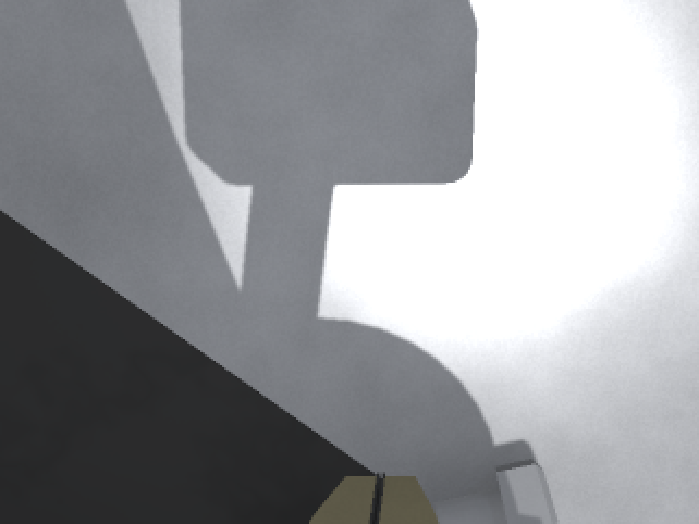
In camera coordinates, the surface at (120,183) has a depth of 14.1 cm.
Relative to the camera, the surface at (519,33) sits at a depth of 11.8 cm.
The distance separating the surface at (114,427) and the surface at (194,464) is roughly 2.3 cm.
